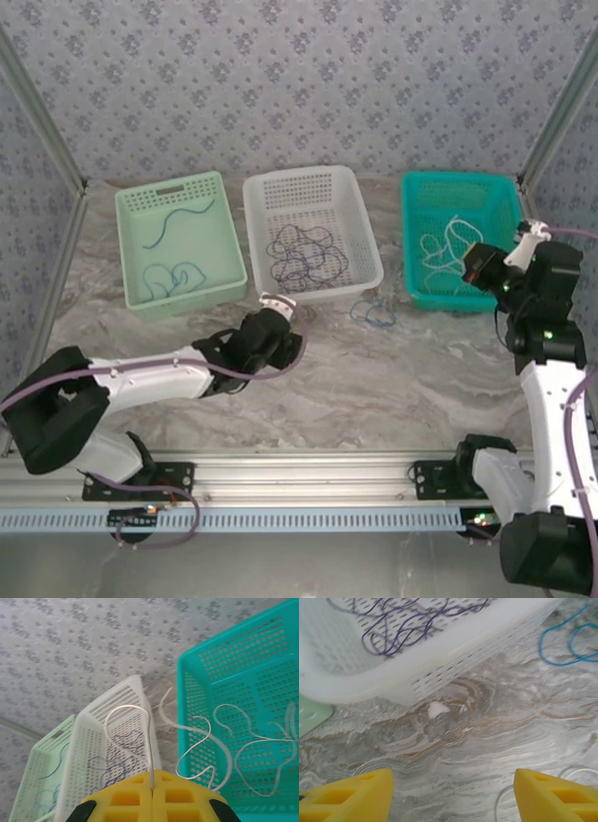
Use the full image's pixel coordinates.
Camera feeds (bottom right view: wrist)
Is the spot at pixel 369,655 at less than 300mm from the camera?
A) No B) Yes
B
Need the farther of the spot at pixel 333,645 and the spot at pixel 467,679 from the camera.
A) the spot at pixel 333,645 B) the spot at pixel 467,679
B
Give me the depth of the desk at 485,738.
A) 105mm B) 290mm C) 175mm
C
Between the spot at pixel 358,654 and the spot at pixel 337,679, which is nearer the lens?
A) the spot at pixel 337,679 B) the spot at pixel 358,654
A
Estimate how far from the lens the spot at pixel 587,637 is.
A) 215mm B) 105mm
A
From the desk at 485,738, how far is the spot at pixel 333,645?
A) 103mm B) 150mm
B
